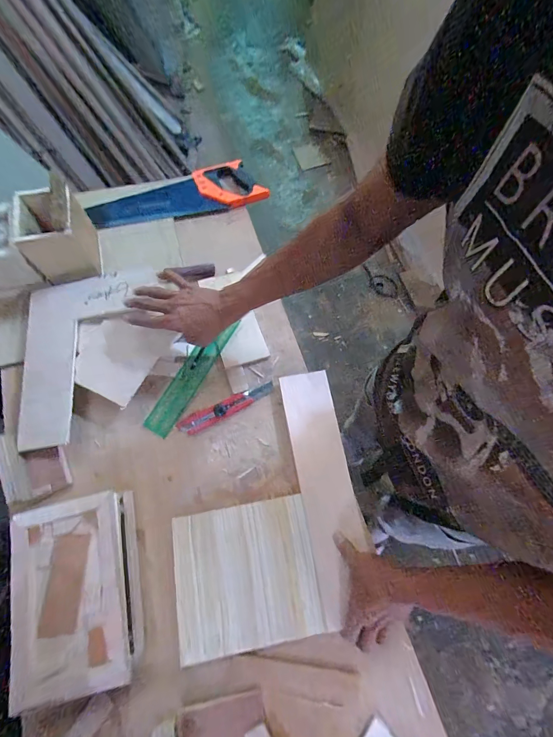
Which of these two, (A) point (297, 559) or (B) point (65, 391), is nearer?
(A) point (297, 559)

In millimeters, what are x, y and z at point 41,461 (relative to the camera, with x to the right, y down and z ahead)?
(-377, 150, 536)

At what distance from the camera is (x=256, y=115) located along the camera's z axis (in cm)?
213.5

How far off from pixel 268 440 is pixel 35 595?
371 mm

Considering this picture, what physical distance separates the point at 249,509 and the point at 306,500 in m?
0.094

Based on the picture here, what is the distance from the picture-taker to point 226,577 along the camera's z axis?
495mm

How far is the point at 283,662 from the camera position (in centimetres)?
46.7

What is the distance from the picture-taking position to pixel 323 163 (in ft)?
6.497

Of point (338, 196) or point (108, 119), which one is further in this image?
point (338, 196)

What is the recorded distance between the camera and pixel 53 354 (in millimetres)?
558

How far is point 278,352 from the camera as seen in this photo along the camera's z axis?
24.59 inches

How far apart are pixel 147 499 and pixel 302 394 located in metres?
0.310

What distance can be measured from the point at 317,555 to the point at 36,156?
57.57 inches

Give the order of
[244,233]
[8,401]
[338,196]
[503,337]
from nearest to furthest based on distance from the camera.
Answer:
[503,337], [8,401], [244,233], [338,196]

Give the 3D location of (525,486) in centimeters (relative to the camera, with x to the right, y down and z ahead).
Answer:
(17.8, 8.4, 23.1)

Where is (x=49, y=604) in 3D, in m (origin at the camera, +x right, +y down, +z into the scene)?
(-0.290, 0.302, 0.428)

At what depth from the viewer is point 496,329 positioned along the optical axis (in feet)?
0.686

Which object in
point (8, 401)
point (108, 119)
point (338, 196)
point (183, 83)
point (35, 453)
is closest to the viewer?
point (35, 453)

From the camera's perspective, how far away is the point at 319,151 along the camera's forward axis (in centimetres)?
196.2

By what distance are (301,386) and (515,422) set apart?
0.396 m

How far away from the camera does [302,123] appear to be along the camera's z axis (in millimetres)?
1984

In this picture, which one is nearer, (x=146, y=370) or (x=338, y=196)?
(x=146, y=370)

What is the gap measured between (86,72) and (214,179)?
898mm
